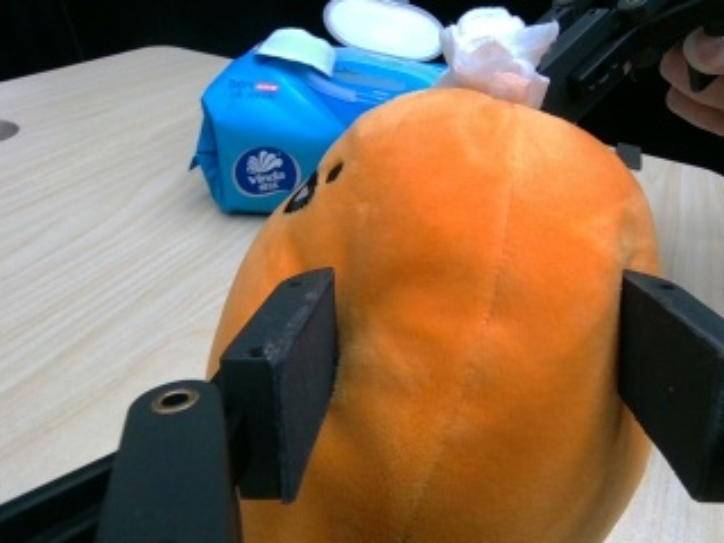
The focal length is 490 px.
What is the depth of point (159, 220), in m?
0.28
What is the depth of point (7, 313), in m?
0.21
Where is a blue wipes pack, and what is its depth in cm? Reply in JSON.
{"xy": [288, 96], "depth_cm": 26.4}
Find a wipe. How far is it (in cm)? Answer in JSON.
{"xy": [494, 48], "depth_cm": 12.7}
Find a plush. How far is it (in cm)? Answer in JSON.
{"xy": [467, 209], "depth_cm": 8.6}
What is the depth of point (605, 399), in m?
0.09
